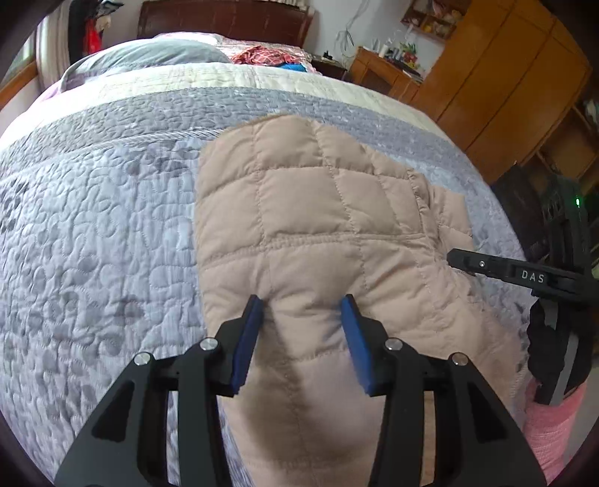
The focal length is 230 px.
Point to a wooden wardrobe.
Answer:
(505,75)

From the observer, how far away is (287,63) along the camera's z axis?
1123 millimetres

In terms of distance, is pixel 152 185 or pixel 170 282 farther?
pixel 152 185

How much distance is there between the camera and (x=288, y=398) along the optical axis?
9.9cm

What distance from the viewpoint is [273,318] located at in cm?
11.4

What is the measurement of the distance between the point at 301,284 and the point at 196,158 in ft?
0.639

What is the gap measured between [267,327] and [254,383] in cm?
3.1

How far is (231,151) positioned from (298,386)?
157 millimetres

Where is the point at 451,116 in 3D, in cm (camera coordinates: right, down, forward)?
(115.4, -100.1, 127.7)

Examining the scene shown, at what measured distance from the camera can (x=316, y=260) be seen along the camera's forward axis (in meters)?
0.123

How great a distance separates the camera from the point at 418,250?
0.157m

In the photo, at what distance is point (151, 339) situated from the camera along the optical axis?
129mm

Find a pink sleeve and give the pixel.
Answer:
[554, 431]

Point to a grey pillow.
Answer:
(150, 56)

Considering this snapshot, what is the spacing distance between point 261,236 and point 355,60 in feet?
9.913

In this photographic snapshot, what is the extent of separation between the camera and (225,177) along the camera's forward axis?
0.146 metres

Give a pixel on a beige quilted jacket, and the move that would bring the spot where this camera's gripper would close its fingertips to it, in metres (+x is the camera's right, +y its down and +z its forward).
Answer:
[318, 210], offset (0.011, -0.057, 0.008)

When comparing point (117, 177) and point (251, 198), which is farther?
point (117, 177)

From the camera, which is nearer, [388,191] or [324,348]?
[324,348]

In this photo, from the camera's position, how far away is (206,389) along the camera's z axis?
5.5cm

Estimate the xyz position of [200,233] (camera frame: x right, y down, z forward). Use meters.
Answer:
(-0.066, -0.009, 0.142)
